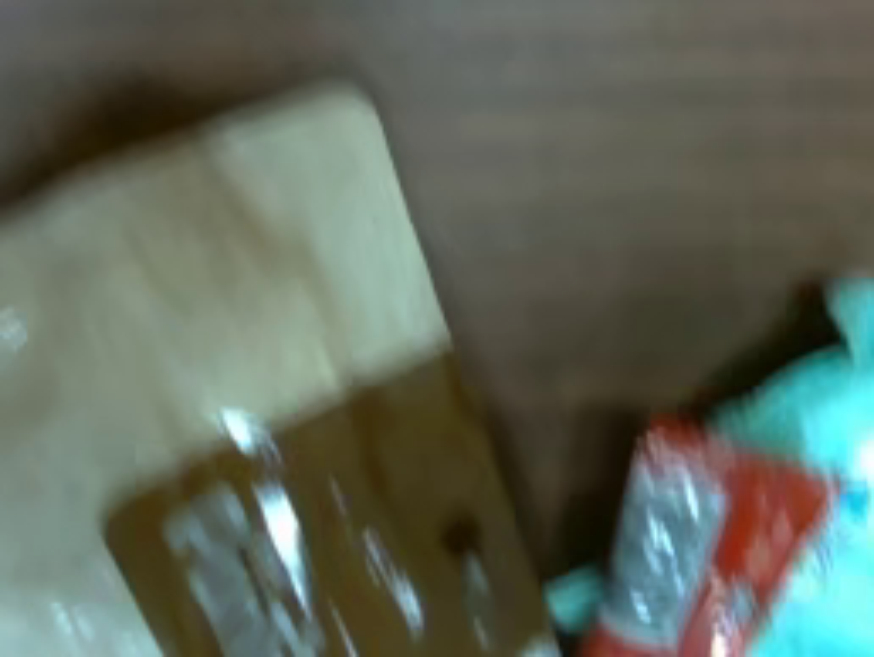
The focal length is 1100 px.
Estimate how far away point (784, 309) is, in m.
0.205
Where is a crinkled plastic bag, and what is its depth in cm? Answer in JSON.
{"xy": [42, 553], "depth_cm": 17.5}
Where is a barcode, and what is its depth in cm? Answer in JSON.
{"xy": [675, 499], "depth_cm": 18.3}
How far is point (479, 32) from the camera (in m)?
0.176
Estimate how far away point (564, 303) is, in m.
0.197
